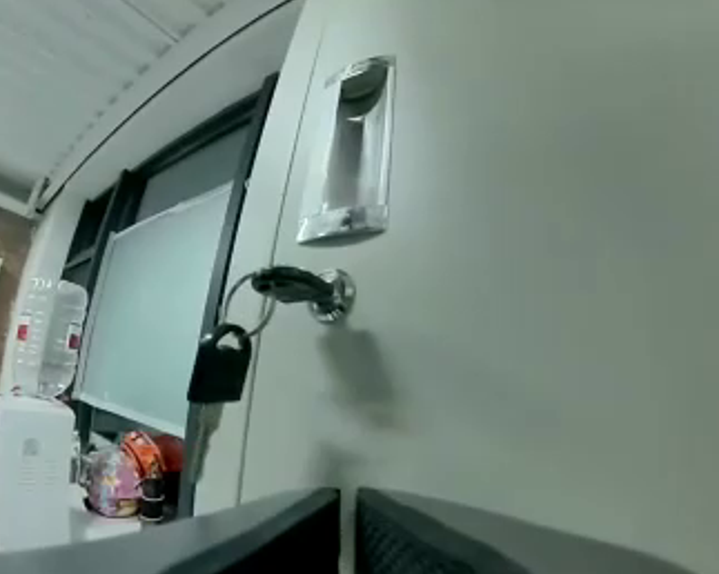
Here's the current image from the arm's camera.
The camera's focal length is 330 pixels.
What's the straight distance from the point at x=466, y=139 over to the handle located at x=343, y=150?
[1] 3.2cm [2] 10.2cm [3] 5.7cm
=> [3]
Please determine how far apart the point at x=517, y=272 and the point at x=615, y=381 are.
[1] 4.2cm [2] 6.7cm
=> [1]
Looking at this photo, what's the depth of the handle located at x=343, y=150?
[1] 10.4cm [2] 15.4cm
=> [2]
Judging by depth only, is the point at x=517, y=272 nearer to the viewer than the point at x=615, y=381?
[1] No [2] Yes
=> [1]
